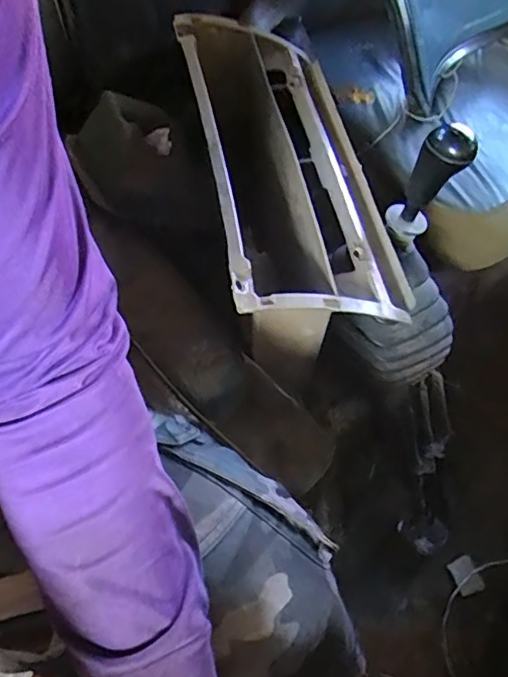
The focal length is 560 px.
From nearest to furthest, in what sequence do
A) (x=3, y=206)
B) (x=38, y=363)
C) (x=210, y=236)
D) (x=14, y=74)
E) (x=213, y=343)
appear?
(x=14, y=74) < (x=3, y=206) < (x=38, y=363) < (x=213, y=343) < (x=210, y=236)

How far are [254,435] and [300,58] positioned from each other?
0.447m

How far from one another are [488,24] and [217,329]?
0.632 m

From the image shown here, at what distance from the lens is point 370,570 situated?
2.629ft

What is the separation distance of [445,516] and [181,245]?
0.582 m

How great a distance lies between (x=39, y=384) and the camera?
0.313 m

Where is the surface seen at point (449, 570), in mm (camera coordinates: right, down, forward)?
(289, 342, 842)

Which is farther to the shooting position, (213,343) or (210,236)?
(210,236)

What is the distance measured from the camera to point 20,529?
12.88 inches

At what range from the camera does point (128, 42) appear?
0.624 m

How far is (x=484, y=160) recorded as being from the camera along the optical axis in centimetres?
72.8

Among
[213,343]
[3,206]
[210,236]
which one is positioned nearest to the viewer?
[3,206]

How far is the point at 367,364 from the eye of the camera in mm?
650

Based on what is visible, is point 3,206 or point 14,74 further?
point 3,206

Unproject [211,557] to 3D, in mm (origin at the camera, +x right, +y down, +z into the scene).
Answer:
(-29, 152, 393)

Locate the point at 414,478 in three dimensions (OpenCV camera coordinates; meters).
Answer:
(0.207, 0.180, 0.734)

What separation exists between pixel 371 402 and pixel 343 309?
216 millimetres

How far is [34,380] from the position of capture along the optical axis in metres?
0.311

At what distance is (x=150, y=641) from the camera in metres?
0.324

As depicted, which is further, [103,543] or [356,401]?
[356,401]

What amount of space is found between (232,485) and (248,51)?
1.587 feet

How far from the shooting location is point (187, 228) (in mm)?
636

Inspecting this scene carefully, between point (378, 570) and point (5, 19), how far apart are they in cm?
78.8
